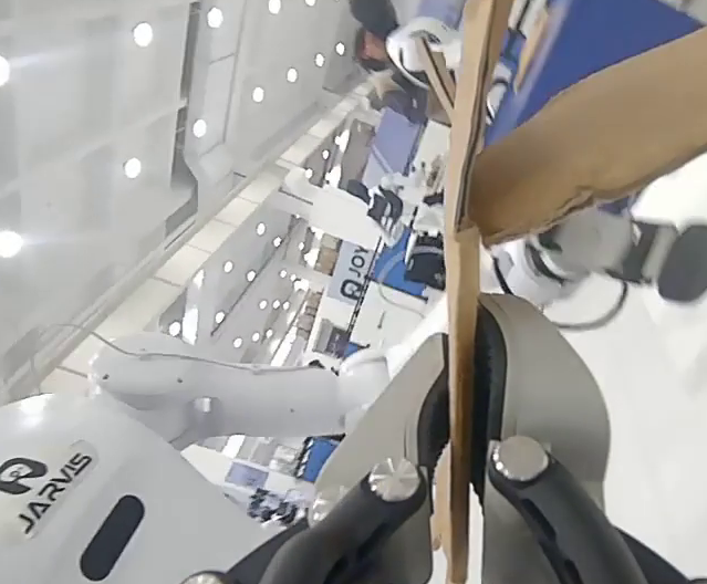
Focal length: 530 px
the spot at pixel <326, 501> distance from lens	0.084 meters.
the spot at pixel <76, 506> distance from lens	0.401 meters.
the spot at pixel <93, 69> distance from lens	4.753 meters.
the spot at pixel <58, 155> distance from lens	4.712 meters.
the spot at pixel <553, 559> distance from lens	0.068 meters.
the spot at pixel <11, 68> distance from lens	4.091 meters.
